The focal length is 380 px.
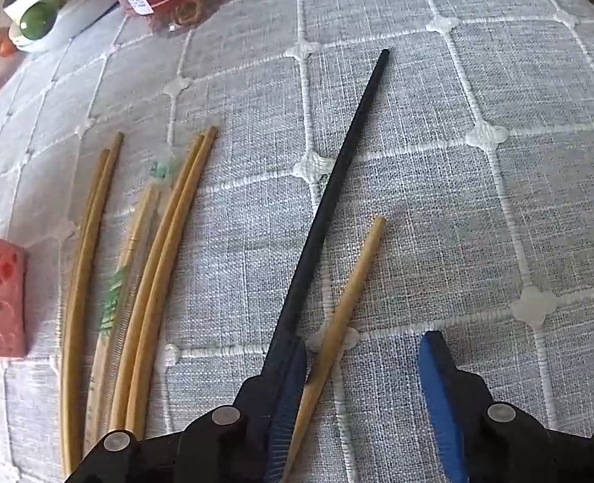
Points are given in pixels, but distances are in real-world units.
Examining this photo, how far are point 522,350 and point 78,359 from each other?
185 millimetres

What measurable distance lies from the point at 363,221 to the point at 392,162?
0.087 feet

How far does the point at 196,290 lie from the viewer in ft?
0.483

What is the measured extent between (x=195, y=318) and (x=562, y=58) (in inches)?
7.95

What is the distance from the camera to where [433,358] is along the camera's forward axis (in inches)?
3.76

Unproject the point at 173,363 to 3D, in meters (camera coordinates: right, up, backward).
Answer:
(-0.051, -0.048, -0.139)

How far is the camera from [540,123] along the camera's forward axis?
0.411 feet

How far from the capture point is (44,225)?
190mm

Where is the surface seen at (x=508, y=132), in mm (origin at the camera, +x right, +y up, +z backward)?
(83, 45, -128)

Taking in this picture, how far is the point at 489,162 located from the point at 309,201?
0.233ft

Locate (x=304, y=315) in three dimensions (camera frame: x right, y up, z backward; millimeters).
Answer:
(2, -26, -131)

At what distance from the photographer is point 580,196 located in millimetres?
112

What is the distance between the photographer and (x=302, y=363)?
0.365 feet

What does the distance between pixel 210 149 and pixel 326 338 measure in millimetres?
100

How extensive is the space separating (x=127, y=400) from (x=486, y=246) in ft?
0.505

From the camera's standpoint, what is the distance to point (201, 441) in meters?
0.072

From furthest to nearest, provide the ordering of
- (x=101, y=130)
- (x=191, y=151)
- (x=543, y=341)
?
(x=101, y=130) > (x=191, y=151) > (x=543, y=341)

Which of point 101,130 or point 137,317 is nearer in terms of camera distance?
point 137,317

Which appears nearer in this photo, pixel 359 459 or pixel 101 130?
pixel 359 459

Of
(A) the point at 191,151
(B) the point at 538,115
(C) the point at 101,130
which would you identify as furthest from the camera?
(C) the point at 101,130

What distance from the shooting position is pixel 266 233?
0.146 metres

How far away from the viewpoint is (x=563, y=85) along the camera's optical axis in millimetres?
127
